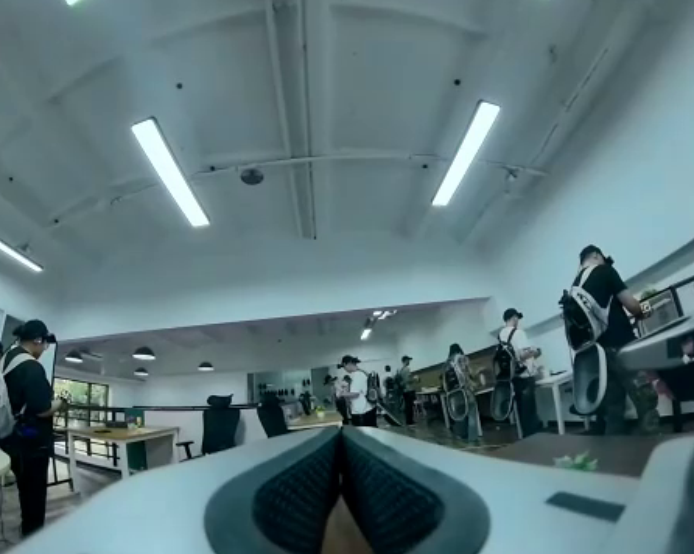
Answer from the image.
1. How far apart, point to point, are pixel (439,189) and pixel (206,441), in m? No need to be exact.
approximately 3.75 metres
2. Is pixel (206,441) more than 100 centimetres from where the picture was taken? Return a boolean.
true
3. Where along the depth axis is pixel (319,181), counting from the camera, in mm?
approximately 2758 millimetres
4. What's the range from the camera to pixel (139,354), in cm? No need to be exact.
approximately 377 centimetres
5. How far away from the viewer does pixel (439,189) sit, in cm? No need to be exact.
approximately 234 centimetres
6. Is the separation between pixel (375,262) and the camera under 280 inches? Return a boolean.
true
